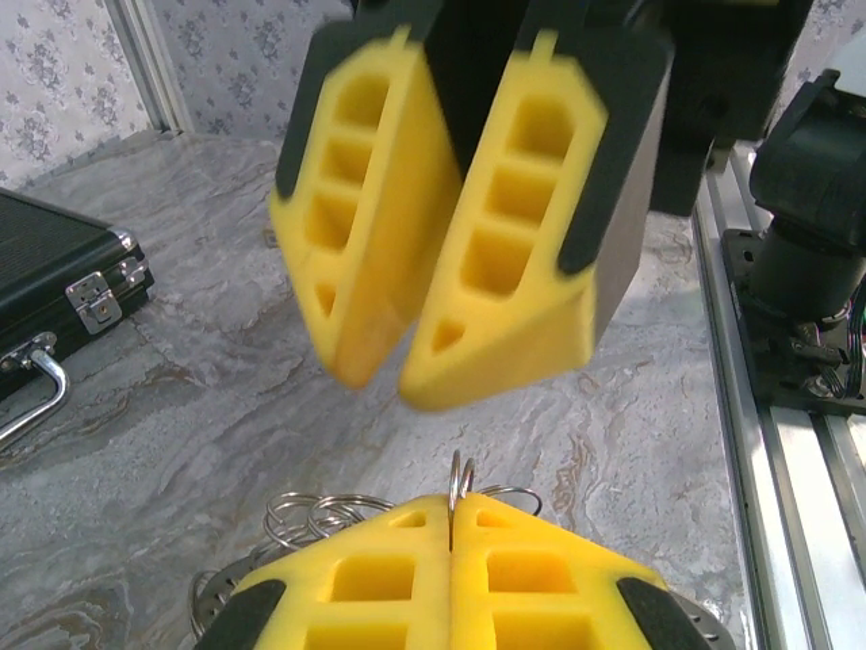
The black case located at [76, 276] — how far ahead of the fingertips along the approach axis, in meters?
0.264 m more.
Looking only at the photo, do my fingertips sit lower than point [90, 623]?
No.
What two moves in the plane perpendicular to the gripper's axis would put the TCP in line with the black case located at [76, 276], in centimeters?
The gripper should go 25.1 cm left and 5.2 cm down.
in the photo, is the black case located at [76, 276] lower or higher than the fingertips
The black case located at [76, 276] is higher in the photo.
